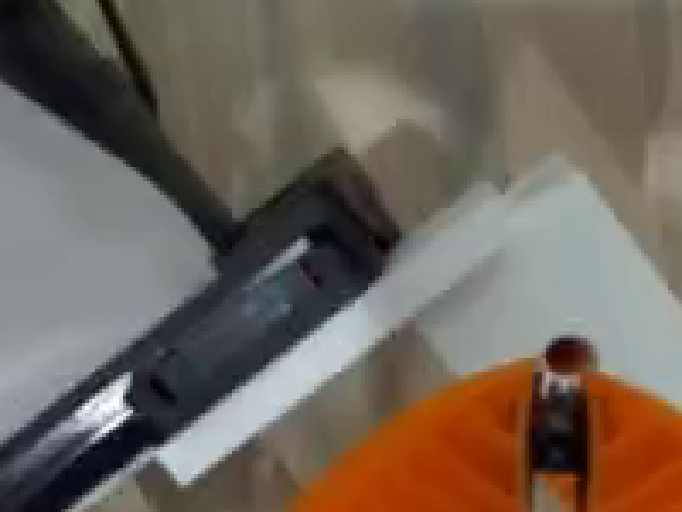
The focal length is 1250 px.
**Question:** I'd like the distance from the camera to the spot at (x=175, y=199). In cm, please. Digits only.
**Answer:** 21.5

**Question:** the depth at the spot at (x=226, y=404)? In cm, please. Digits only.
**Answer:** 21.0

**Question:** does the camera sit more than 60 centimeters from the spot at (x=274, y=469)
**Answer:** No

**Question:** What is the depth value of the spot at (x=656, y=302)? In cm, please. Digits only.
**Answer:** 21.5

